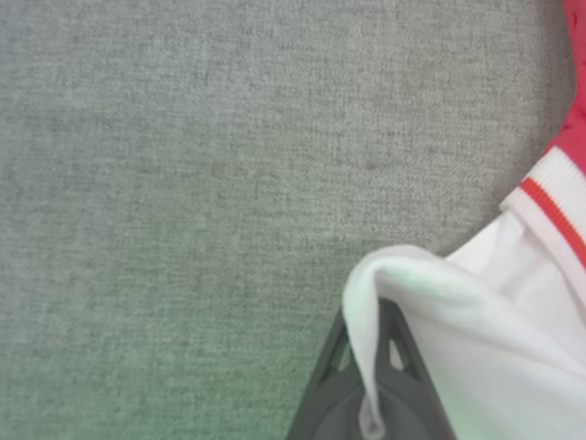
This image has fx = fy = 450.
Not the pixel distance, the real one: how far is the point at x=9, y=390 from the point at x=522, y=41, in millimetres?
155 mm.
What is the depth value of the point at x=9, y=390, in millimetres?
107 mm.
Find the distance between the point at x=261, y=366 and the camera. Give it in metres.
0.103 m.
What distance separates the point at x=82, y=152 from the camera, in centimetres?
11.8 cm.
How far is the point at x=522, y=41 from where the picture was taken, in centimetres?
11.6 cm.
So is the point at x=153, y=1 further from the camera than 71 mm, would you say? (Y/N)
Y.
